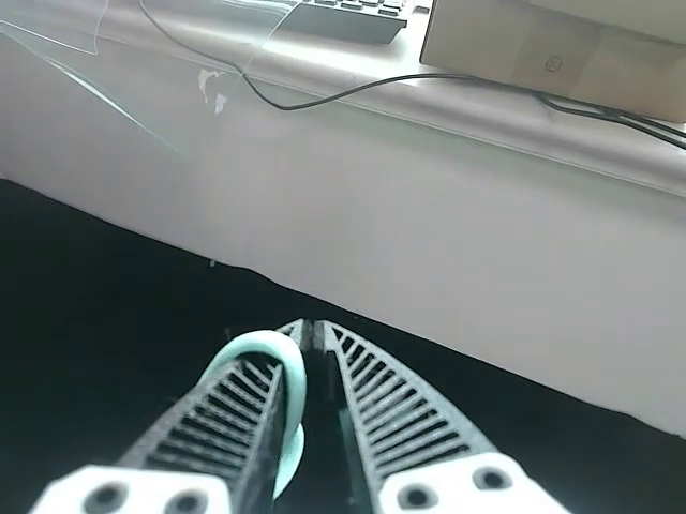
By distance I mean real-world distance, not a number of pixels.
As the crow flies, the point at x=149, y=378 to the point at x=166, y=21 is 31.5 centimeters.
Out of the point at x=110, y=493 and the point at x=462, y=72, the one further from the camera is the point at x=462, y=72.
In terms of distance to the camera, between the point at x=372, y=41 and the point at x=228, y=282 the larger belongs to the point at x=228, y=282.
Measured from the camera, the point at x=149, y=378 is 46.5 centimeters away.
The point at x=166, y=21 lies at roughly 36.4 centimeters from the camera.
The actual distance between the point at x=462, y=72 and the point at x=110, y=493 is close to 31.5 centimeters.
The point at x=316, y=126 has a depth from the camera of 38.6 centimeters.
